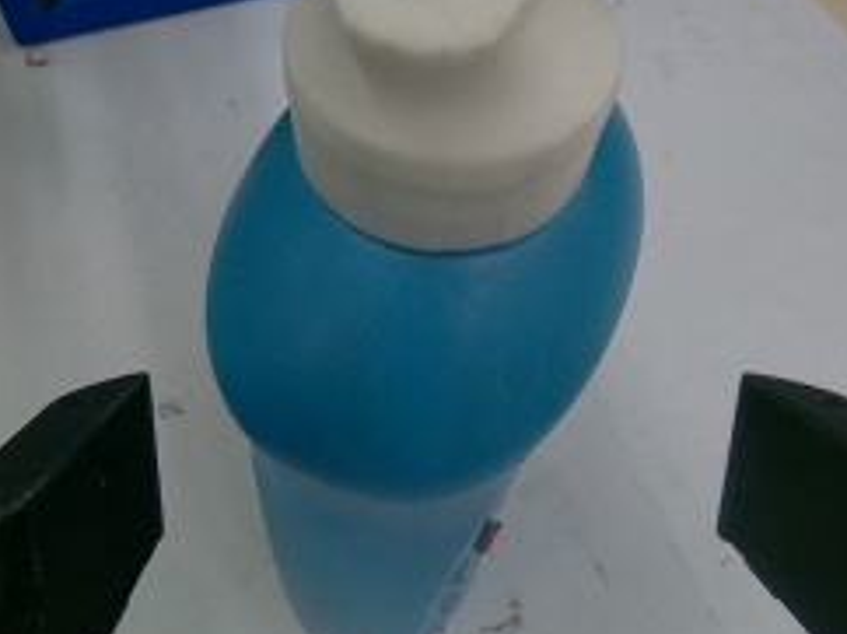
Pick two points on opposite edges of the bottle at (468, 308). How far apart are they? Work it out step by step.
True size ≈ 4.8 cm
Edge pixels: (221, 229), (604, 352)
Size in pixels = √((604 - 221)² + (352 - 229)²) = 402 px
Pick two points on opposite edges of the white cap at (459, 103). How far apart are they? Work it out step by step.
True size ≈ 2.9 cm
Edge pixels: (292, 103), (610, 103)
Size in pixels = 610 - 292 = 318 px
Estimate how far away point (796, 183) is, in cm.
30.8
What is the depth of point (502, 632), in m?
0.226
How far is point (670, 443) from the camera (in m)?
0.255
